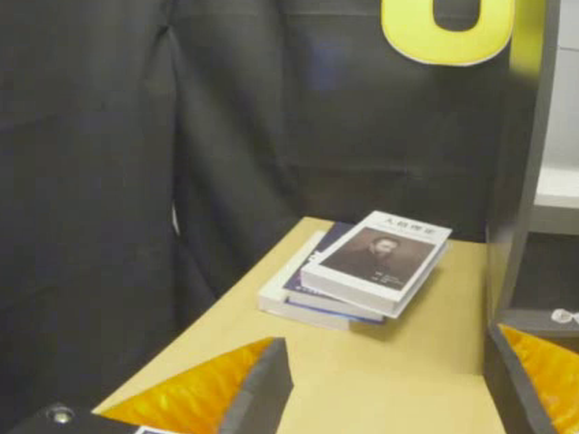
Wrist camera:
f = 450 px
Can you tell how far the point at x=310, y=17 is from the camera? Answer in centimetres. Round it.
Answer: around 93 centimeters
I want to know how far the point at x=426, y=337 is from the camera. Answer in centimetres. Round it.
Answer: around 71 centimeters
Let me know the depth of the point at x=553, y=321. Answer in centimetres. Round it.
Answer: around 51 centimeters
The point at x=219, y=176 or the point at x=373, y=53: which one is farther away from the camera?
Answer: the point at x=219, y=176
What's the length of the vector from the point at x=377, y=204 to the point at x=373, y=53? Answer in centimetres. Round it.
Answer: around 42 centimeters
Find the depth of the point at x=377, y=204. Answer in centimetres. Round it.
Answer: around 109 centimeters
